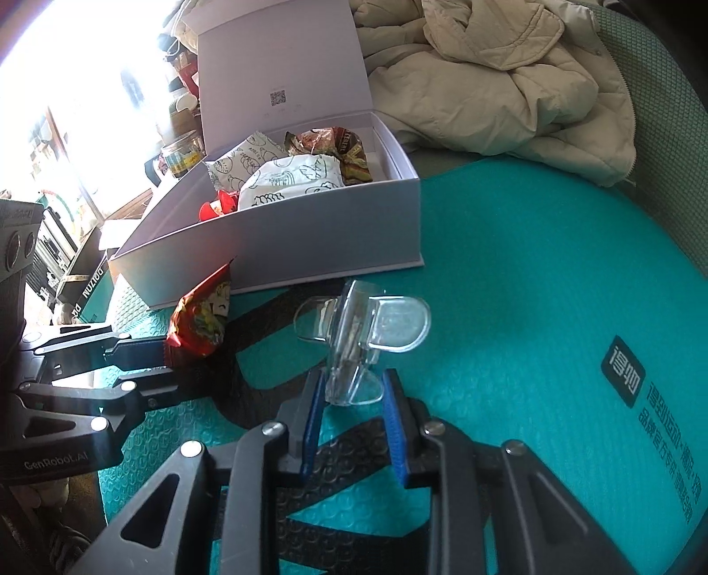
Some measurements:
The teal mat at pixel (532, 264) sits 0.159 metres from the camera.
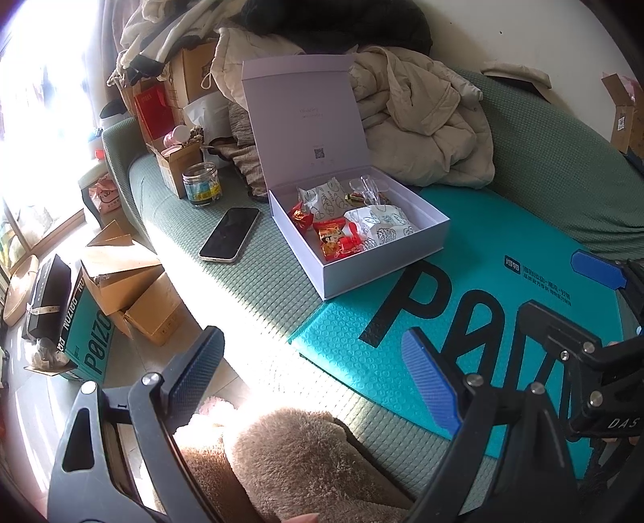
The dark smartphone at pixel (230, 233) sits 0.413 metres from the camera.
